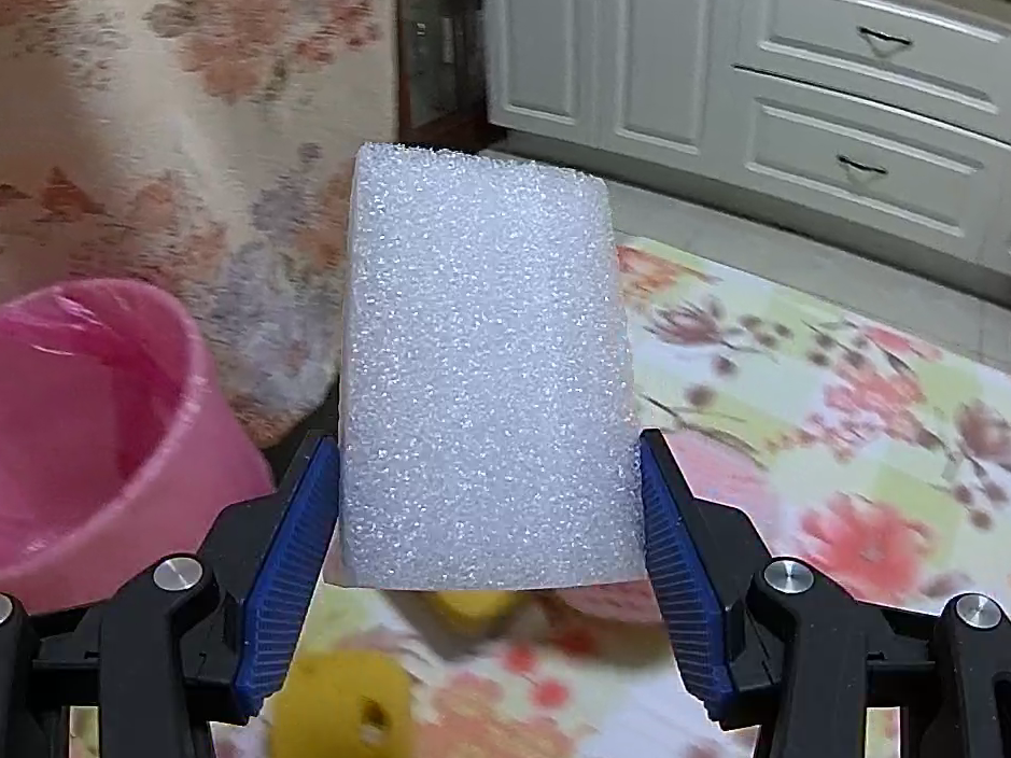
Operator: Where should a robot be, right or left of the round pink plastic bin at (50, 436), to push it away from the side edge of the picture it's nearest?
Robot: left
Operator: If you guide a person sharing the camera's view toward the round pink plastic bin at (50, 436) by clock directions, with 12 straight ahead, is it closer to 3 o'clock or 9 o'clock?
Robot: 9 o'clock
